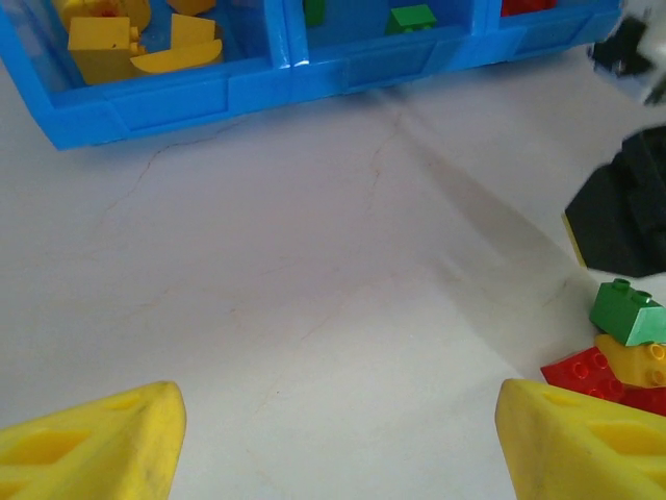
Query: If I slice the image with a vertical cut through the gripper, which piece, right or left, would contain the red lego near x=584, y=372?
Result: right
Query: The yellow brick near x=639, y=365 should sit in the middle of the final image. Trimming is not allowed, only adding canvas: which side, left or right?
Result: right
Query: Scanning the gripper right-to-left across the camera view, does it line up with the yellow brick near x=639, y=365 before or after crossing where it is now?
Result: before
Query: If this photo were mirrored horizontally, on which side of the red lego near x=584, y=372 would the gripper appear, left or right?
Result: right
